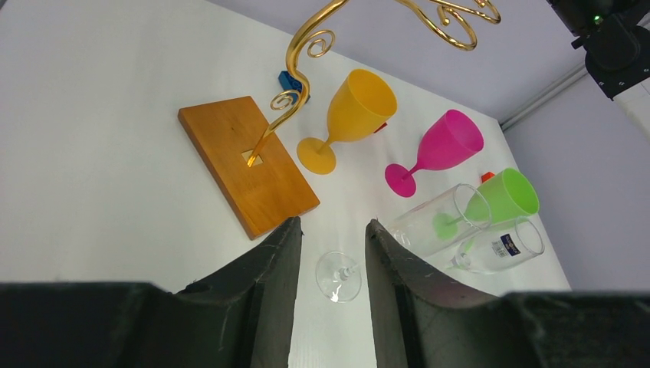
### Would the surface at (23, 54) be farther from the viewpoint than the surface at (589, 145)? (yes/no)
No.

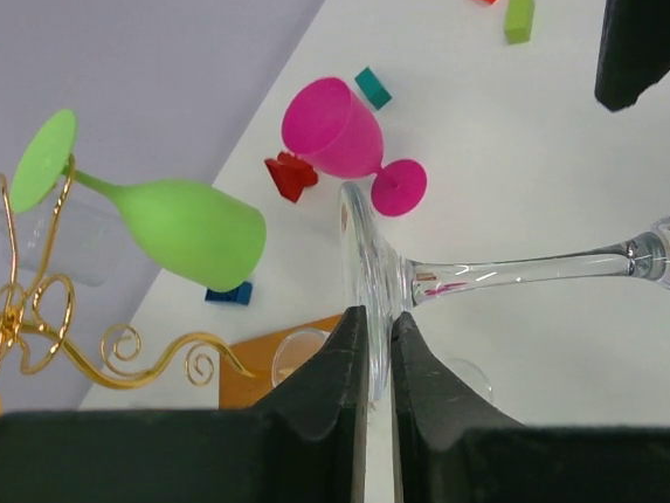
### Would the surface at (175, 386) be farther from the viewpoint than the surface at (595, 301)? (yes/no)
Yes.

